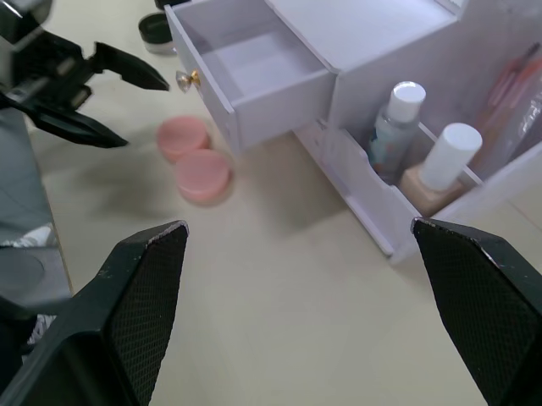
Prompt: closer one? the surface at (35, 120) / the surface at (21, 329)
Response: The surface at (35, 120).

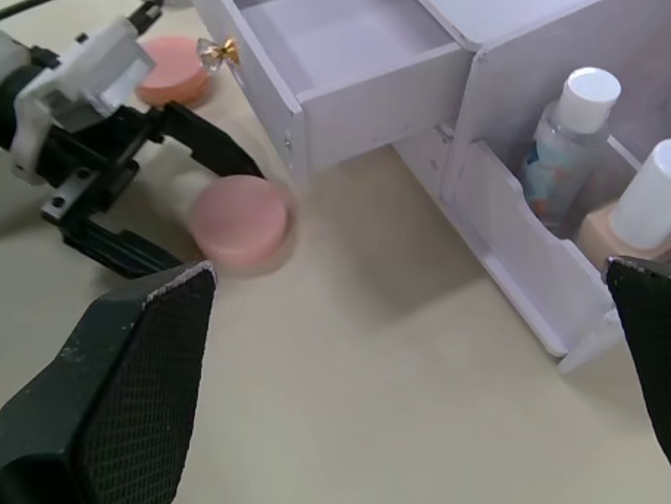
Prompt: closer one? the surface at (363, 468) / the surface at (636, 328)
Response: The surface at (636, 328).

